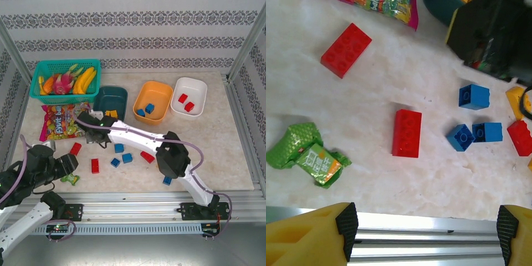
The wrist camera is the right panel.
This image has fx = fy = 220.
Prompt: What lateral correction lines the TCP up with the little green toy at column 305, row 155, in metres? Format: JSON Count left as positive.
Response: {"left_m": 0.135}

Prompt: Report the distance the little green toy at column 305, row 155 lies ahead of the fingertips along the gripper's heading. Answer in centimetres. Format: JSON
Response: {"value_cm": 13.4}

